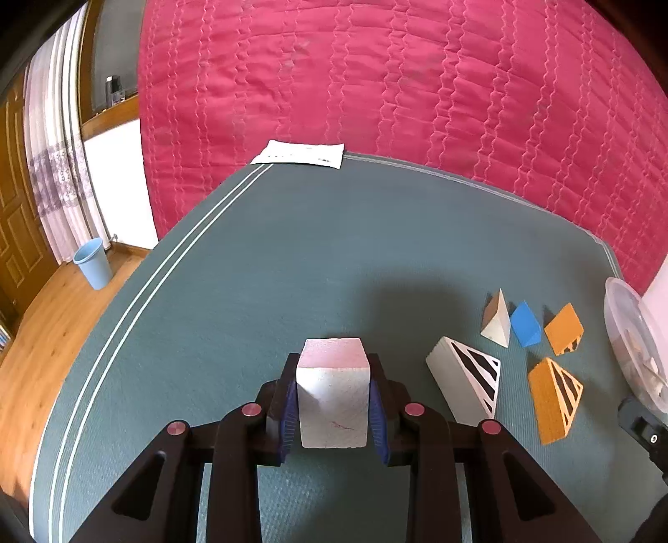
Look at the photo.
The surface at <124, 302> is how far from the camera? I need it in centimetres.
About 16.3 cm.
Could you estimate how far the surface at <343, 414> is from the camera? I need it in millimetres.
About 103 mm.
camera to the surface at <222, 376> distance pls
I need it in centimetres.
About 13.9 cm.
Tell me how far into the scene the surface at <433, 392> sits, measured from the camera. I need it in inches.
About 5.6 in.
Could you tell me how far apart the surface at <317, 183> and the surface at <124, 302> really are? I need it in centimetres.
About 27.0 cm.
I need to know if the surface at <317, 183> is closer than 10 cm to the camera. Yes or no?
No.
